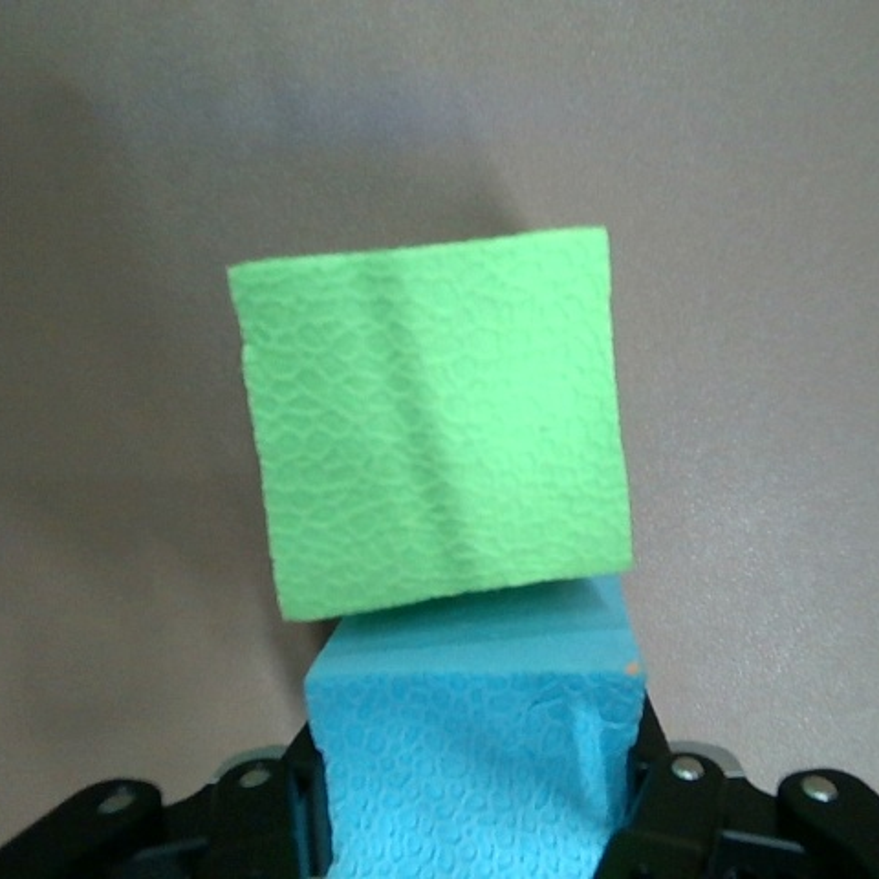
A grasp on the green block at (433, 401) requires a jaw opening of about 2.4 in.
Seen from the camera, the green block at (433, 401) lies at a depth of 4.6 in.
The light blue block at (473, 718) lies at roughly 4.5 in from the camera.
